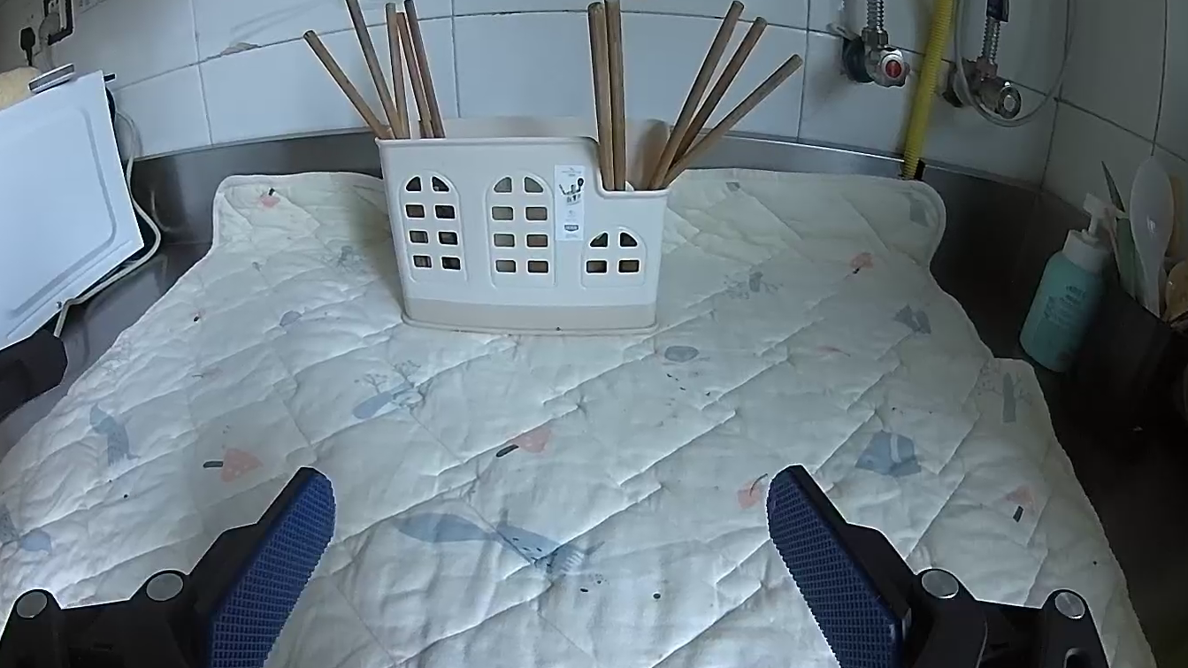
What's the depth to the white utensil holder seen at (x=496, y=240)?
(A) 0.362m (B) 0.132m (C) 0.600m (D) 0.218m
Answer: A
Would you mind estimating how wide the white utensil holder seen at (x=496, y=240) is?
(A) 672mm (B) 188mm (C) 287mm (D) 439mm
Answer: B
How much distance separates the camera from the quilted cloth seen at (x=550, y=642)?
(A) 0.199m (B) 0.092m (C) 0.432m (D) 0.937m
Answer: A
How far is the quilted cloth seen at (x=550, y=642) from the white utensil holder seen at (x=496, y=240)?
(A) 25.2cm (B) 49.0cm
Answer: A
